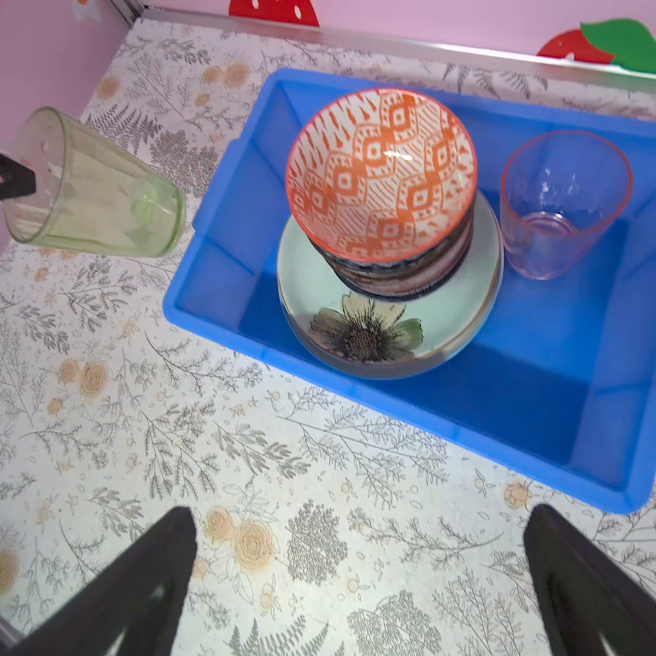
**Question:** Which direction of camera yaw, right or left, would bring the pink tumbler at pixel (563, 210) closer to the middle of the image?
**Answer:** right

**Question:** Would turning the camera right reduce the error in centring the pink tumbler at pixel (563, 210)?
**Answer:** yes

